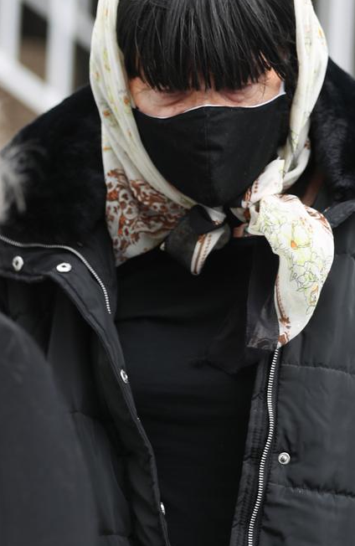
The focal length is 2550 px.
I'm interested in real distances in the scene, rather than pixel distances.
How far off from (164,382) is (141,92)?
1.62 ft

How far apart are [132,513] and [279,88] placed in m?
0.75

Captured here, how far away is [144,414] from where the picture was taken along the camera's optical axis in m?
4.34

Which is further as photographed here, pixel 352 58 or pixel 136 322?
pixel 352 58

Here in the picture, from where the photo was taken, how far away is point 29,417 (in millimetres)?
2777

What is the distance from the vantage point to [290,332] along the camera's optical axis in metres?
4.07

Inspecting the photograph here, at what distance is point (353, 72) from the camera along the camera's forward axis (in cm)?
1133

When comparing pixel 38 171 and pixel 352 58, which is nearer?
pixel 38 171

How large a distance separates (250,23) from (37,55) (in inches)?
325

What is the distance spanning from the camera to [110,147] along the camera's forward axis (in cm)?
456

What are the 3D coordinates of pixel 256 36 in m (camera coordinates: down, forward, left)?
(-0.38, 4.06, -0.13)

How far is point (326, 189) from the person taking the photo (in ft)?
14.3

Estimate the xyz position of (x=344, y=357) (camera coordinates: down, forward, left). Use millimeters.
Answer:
(137, 4104, -269)

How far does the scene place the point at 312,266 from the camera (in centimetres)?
406

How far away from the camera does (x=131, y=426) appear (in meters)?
4.20

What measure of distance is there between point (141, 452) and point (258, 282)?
0.34 m

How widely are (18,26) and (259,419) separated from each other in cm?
787

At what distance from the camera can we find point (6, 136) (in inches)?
262

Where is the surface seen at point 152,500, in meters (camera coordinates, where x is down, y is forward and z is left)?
(0.38, 4.20, 0.04)

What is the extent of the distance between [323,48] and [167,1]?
39 cm

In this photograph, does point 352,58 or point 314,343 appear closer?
point 314,343
